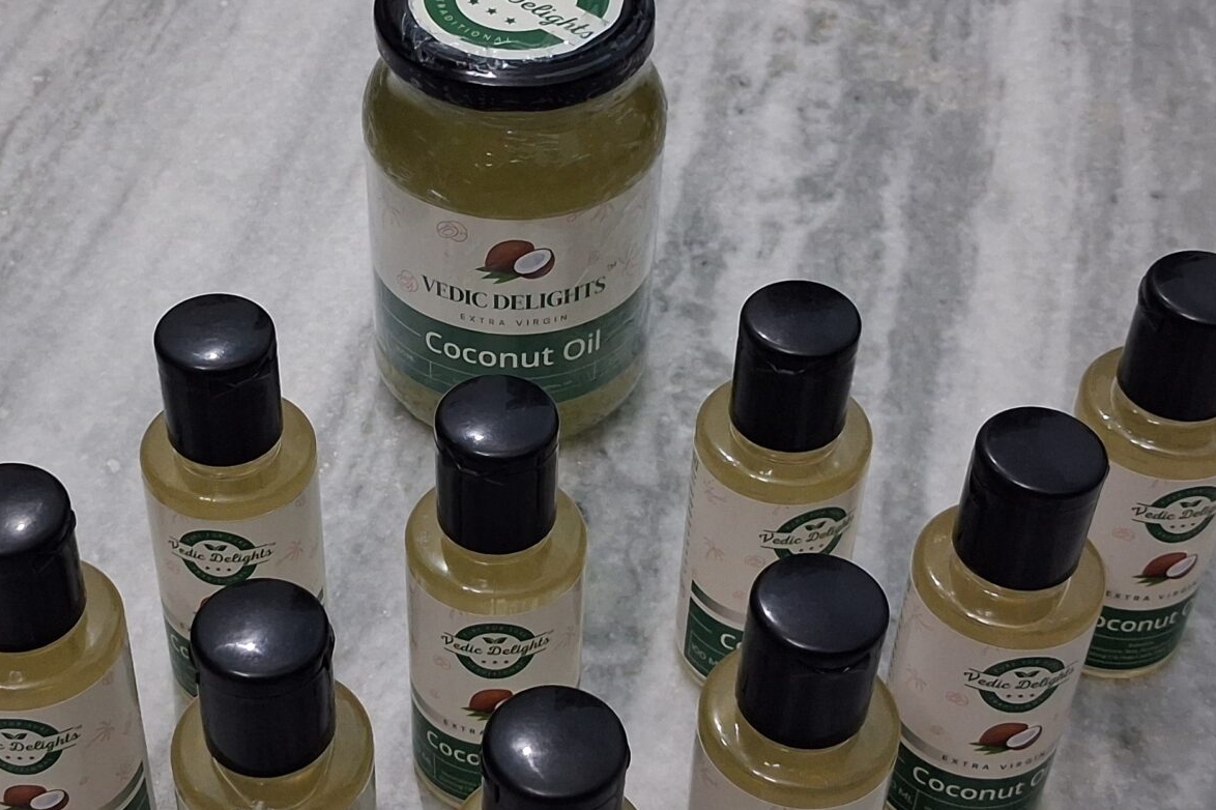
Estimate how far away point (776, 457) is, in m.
0.51
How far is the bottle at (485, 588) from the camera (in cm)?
50.2
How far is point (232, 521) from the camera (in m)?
0.50
